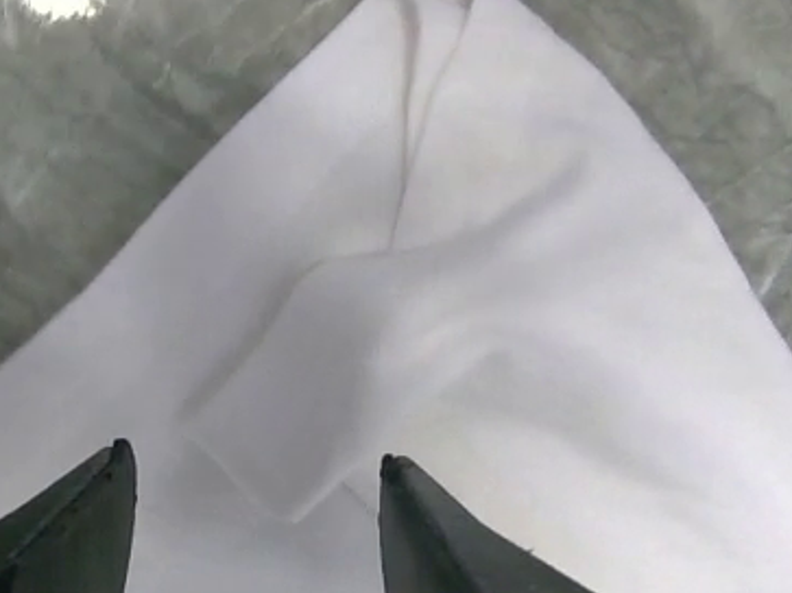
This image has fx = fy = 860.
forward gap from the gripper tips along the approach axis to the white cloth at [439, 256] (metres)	0.067
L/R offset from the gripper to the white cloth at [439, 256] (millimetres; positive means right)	+40
